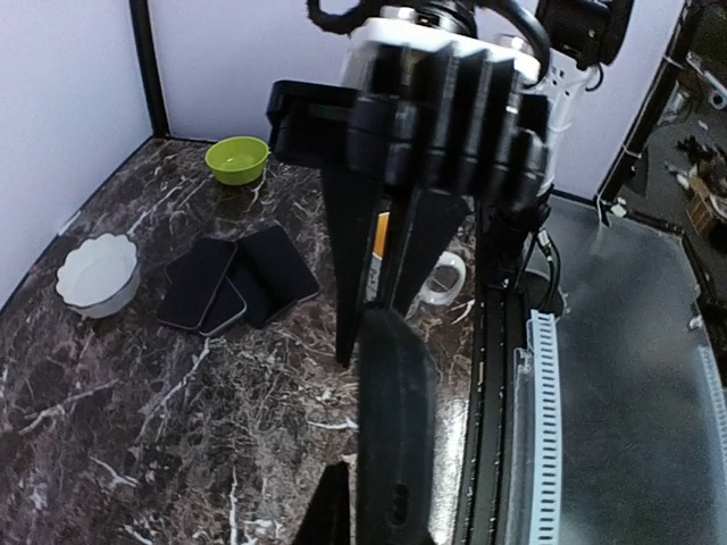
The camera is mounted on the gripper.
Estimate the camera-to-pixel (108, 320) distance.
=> Maybe 46.5 cm.
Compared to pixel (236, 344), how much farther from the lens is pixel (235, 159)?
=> 22.1 cm farther.
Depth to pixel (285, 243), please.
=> Estimated at 56.6 cm.
